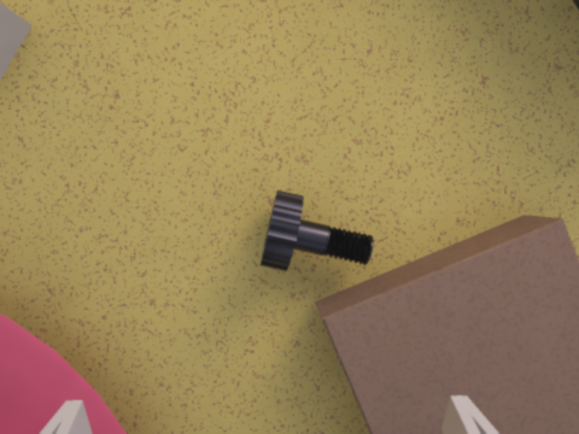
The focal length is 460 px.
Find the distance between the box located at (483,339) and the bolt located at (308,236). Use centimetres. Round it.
Approx. 7 centimetres.
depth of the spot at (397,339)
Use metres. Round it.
Approx. 0.16 metres.
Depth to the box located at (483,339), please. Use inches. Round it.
Approx. 7 inches.
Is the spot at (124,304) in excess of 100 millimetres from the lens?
Yes.
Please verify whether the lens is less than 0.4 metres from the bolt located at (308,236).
Yes.
